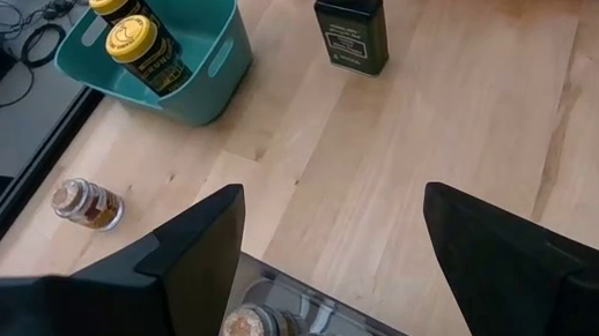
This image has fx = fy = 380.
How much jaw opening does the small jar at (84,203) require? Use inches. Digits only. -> 1.5
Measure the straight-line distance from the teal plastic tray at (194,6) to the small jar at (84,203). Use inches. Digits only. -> 9.7
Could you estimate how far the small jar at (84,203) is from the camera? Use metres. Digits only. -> 0.353
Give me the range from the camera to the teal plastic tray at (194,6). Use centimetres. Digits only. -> 43.8
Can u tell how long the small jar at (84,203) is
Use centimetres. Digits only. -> 6.5
